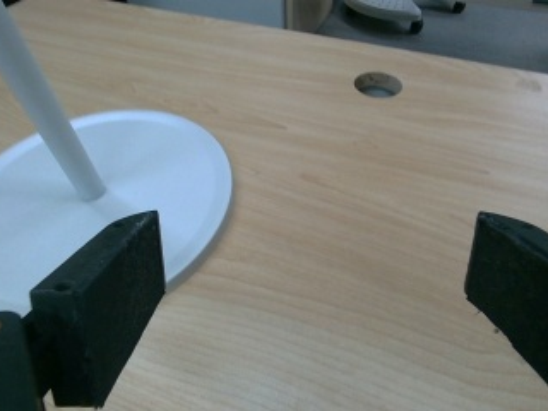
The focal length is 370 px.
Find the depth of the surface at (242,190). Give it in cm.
Depth: 29.4 centimeters.
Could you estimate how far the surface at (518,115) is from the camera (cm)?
Maybe 34.5 centimeters.
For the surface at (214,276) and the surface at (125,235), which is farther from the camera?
The surface at (214,276) lies farther out.
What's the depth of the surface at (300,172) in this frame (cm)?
Estimated at 30.6 centimeters.
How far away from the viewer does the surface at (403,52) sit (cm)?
The surface at (403,52) sits about 42.9 centimeters away.
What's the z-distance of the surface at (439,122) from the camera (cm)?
Its depth is about 34.1 centimeters.
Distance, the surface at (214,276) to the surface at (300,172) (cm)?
About 11.3 centimeters.
